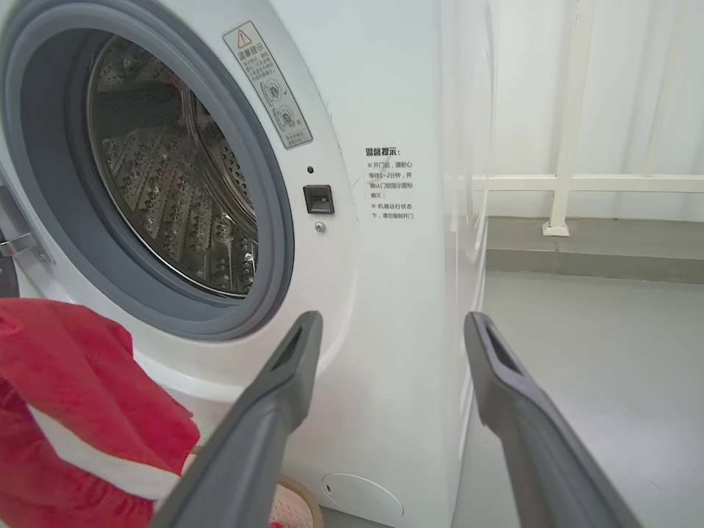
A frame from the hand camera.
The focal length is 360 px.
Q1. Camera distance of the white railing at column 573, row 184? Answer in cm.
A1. It's roughly 90.9 cm from the lens.

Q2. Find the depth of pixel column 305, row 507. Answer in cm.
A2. Maybe 38.1 cm.

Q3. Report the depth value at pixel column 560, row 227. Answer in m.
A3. It's 0.961 m away.

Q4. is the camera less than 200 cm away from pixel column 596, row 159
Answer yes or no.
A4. yes

